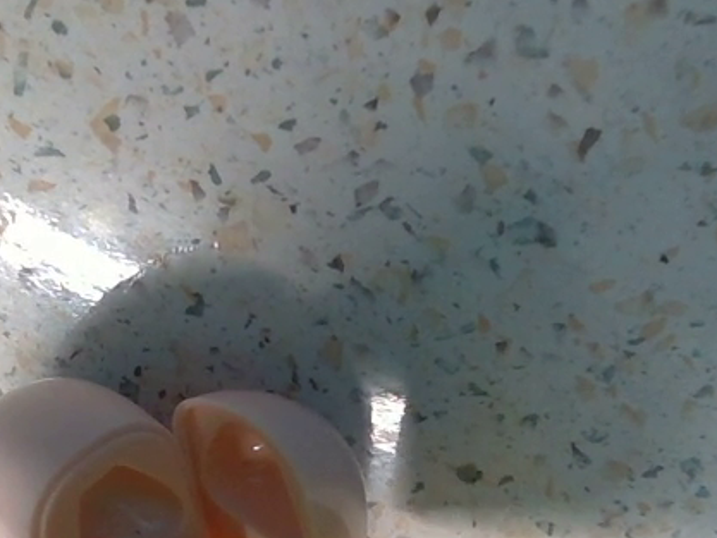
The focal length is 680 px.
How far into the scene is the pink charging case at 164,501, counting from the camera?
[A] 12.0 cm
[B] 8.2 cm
[B] 8.2 cm
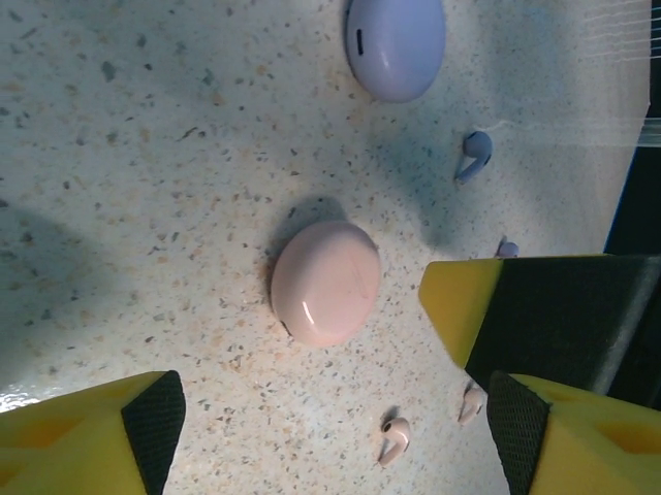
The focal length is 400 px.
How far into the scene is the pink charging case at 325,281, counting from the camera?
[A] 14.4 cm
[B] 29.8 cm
[A] 14.4 cm
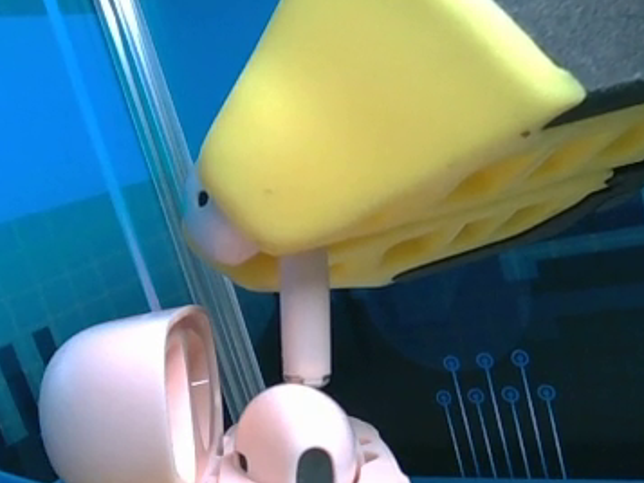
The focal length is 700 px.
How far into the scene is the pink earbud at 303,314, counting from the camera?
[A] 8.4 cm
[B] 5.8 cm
[A] 8.4 cm
